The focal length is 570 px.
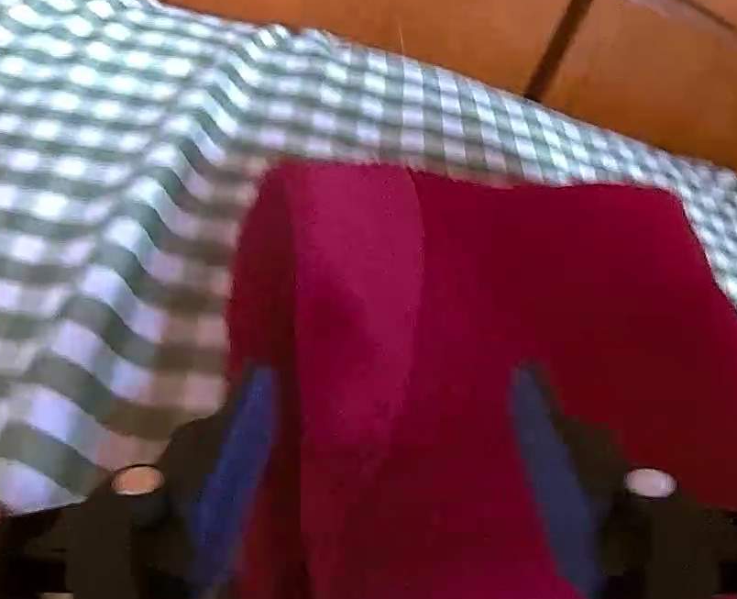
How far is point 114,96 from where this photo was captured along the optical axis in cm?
32.6

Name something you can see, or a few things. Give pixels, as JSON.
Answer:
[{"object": "dark red garment", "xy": [500, 357]}]

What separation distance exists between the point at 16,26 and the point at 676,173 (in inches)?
23.60

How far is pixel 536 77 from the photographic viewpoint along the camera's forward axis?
0.52 meters

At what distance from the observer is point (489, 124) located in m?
0.42

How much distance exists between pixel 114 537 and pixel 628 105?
61.3cm

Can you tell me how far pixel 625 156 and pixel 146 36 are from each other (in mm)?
424

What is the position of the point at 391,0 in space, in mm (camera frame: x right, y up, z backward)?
(20, 275, -470)

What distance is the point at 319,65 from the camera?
39.4 centimetres

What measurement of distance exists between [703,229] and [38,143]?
51.2 cm

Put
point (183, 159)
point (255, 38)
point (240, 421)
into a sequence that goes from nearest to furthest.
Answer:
point (240, 421) → point (183, 159) → point (255, 38)

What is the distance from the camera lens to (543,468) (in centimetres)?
9.5

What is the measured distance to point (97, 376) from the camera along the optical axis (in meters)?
0.20

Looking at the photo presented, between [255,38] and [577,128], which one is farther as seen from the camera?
[577,128]

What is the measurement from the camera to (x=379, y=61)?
0.42 metres

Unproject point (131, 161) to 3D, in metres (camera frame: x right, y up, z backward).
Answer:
(-0.134, 0.075, -0.291)

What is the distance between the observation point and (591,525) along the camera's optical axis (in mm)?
72

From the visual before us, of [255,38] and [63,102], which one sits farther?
[255,38]
